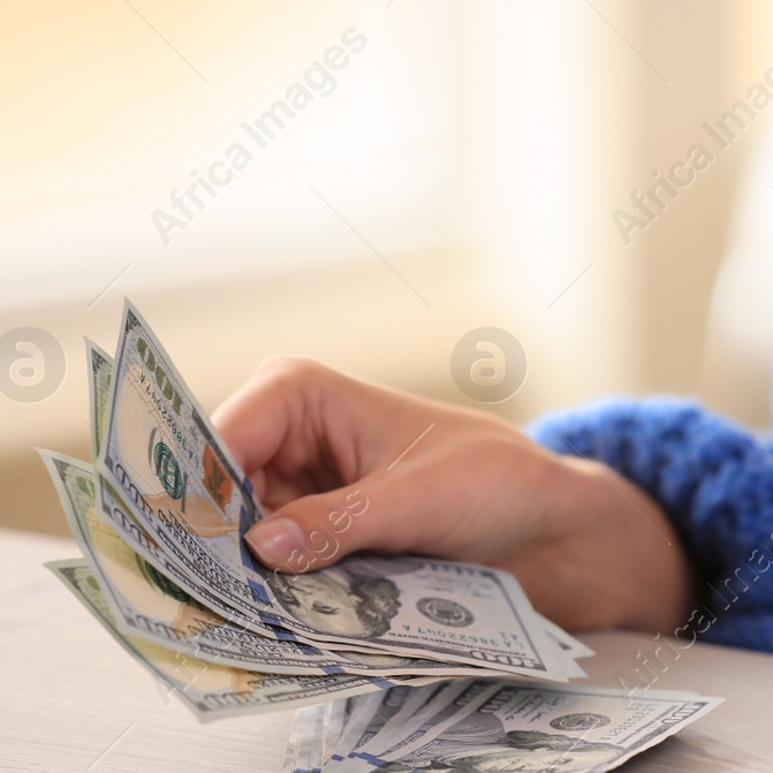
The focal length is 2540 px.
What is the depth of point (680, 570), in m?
0.909
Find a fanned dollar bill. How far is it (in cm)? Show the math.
Position in the image: (237, 601)
Endpoints: (43, 454), (584, 675)
Apparent size = √((584 - 43)² + (675 - 454)²) = 584 px
Physical size ≈ 17.3 cm
Depth = focal length × physical size / apparent size = 2540 × 17.3 / 584 = 75.2 cm
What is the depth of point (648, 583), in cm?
89.3
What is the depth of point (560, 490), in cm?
85.8
